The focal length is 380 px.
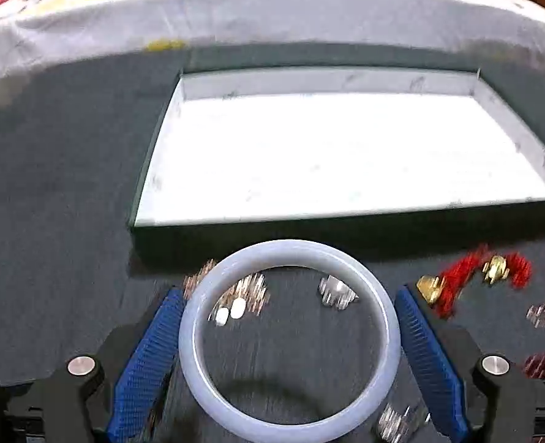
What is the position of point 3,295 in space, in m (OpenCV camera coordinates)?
(-0.183, 0.053, 0.206)

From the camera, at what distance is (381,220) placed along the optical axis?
0.685 feet

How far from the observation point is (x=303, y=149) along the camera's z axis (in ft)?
0.996

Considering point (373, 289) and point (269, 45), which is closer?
point (373, 289)

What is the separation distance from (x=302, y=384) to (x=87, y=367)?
4.98 inches

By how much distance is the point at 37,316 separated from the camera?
7.78 inches

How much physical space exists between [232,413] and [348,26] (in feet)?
1.870

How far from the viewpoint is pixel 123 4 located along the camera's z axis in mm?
525

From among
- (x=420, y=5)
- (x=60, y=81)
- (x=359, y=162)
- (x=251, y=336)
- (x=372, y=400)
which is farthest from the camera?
(x=420, y=5)

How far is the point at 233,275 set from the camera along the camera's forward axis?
12.6 centimetres

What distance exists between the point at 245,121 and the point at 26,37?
554 millimetres

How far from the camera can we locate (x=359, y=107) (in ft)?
1.145

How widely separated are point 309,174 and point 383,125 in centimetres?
10.0

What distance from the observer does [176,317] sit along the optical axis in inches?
4.44

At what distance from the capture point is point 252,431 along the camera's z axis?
0.312 feet

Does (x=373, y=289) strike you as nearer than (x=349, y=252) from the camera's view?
Yes

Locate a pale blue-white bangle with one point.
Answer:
(291, 252)

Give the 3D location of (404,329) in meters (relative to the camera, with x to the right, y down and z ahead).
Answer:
(0.039, 0.033, 0.106)
